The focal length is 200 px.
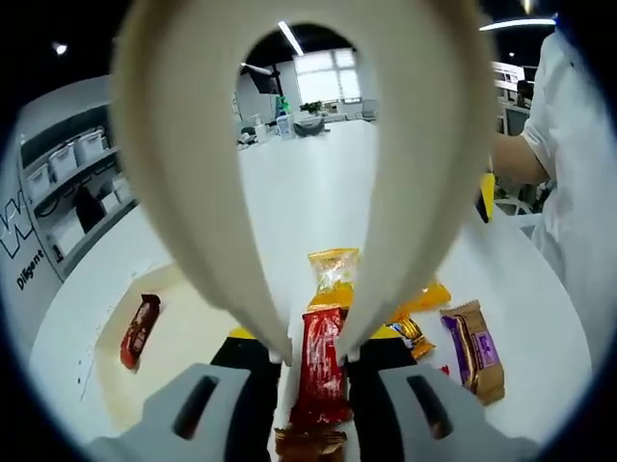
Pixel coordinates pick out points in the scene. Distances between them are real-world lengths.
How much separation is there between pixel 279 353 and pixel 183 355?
0.401ft

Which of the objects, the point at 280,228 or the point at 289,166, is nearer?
the point at 280,228

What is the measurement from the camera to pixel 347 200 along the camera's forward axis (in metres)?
0.305

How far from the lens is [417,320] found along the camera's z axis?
0.128m

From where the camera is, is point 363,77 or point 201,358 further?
point 363,77

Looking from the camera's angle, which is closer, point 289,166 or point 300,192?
point 300,192

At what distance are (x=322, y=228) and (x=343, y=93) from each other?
15.472 feet

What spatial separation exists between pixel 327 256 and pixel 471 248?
0.162 m

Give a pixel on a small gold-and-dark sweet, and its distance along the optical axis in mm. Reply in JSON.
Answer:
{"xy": [413, 335], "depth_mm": 111}

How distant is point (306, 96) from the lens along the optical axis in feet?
12.575

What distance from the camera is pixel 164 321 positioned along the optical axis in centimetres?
15.1

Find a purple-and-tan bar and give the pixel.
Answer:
(474, 348)

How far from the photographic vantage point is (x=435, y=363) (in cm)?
9.6

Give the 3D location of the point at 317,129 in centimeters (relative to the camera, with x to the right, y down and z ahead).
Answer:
(2.3, -51.7, 95.8)

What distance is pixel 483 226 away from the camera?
195 millimetres

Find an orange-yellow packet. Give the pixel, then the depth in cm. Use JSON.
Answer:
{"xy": [334, 272], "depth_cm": 16.4}

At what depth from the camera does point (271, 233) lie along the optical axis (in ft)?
0.874

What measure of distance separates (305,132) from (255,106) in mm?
3420

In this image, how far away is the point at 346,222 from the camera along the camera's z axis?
0.840 feet

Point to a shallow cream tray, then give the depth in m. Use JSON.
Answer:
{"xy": [188, 332], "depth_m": 0.143}

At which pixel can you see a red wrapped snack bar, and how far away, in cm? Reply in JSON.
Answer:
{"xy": [319, 371], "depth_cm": 9.1}

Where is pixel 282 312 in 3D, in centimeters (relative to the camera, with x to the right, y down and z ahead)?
(-2.5, 6.9, 16.1)
